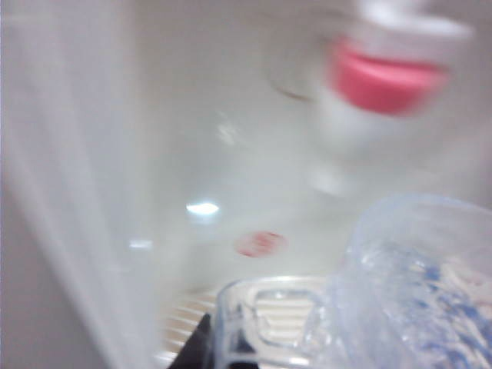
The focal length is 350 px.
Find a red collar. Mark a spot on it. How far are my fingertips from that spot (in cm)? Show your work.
Where the fingertips would meet: pixel (218, 325), depth ≈ 9.5 cm
Red collar: pixel (384, 81), depth ≈ 7.7 cm
Ahead = object depth − fingertip depth = 7.7 − 9.5 = -1.8 cm
Right of the fingertips ≈ 3.8 cm
Down from the fingertips ≈ -6.1 cm
Distance = √(ahead² + right² + down²) = √((-1.8)² + 3.8² + (-6.1)²) = 7.4 cm
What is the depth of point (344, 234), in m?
0.220
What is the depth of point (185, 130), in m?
0.142
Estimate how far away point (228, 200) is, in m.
0.178
